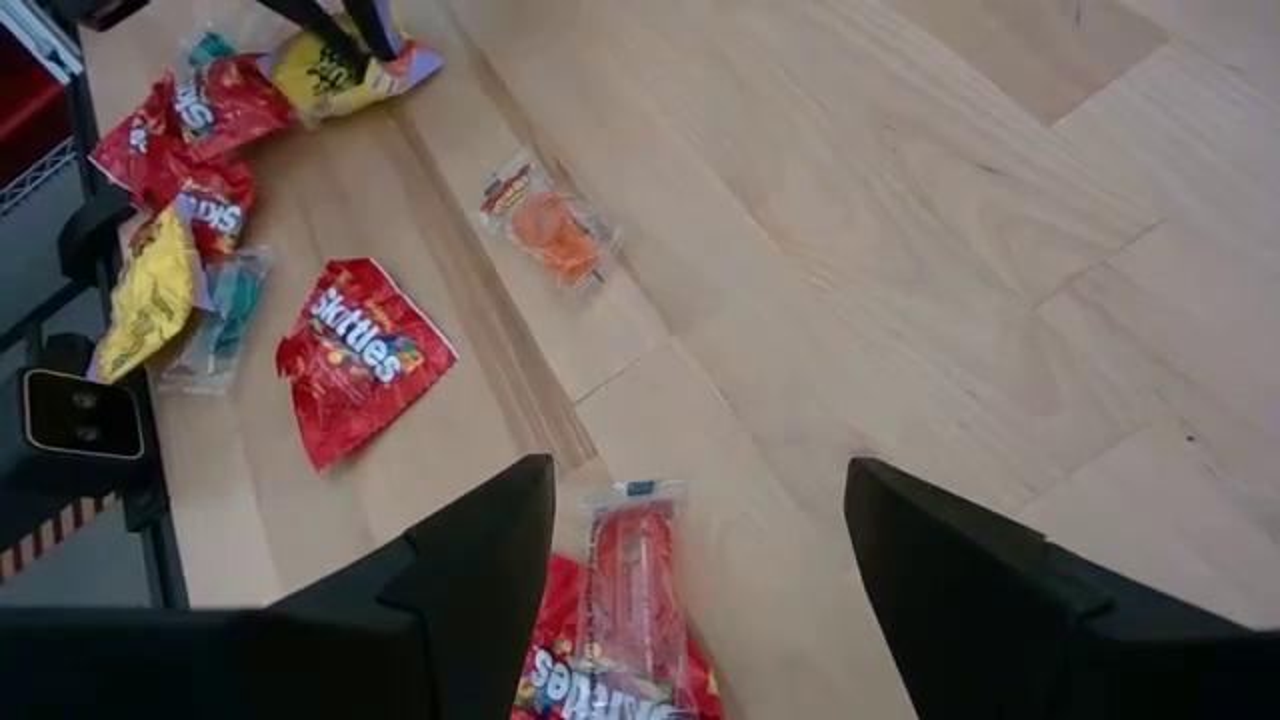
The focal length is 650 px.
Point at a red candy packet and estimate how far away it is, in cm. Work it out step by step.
Position in the image: (367, 353)
Endpoints: (294, 400), (408, 300)
Size in the image = √((408 − 294)² + (400 − 300)²) = 152 px
Real size ≈ 6.1 cm
Depth = focal length × real size / size in the image = 650 × 6.1 / 152 = 26.1 cm
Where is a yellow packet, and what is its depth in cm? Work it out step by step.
Position in the image: (157, 293)
Endpoints: (129, 371), (182, 216)
Size in the image = √((182 − 129)² + (371 − 216)²) = 164 px
Real size ≈ 7.9 cm
Depth = focal length × real size / size in the image = 650 × 7.9 / 164 = 31.3 cm
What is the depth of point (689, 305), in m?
0.235
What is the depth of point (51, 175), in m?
1.442
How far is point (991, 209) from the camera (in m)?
0.210
